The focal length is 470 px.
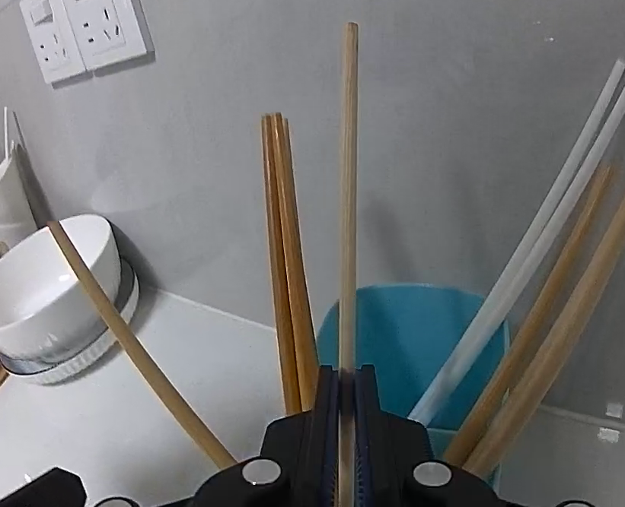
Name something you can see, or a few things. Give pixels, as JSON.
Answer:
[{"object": "single wooden chopstick", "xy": [348, 196]}]

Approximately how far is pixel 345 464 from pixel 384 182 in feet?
0.511

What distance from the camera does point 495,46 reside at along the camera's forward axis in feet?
0.546

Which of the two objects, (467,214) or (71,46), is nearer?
(467,214)

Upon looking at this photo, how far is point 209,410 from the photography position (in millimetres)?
342

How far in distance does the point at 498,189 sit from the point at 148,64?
0.233 meters

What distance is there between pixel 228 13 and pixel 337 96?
0.077 m

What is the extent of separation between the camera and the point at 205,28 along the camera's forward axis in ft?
0.790

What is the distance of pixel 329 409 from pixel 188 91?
0.780 ft

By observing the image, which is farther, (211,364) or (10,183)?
(10,183)

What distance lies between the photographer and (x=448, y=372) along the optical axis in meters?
0.194

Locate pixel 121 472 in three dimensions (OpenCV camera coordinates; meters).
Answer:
(-0.148, 0.164, 0.308)

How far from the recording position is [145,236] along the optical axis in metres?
0.427

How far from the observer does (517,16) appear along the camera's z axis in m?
0.153

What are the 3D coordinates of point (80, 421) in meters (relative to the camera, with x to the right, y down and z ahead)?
(-0.206, 0.145, 0.358)

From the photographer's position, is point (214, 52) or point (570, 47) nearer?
point (570, 47)

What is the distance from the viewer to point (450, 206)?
22.6 centimetres

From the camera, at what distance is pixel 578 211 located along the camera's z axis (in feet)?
0.594
